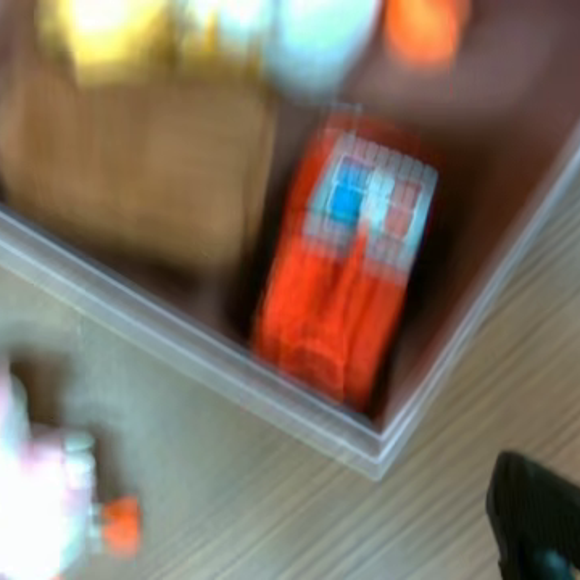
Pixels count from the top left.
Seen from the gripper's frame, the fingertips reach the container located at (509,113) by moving 4.9 in right, 1.6 in up and 7.1 in forward.
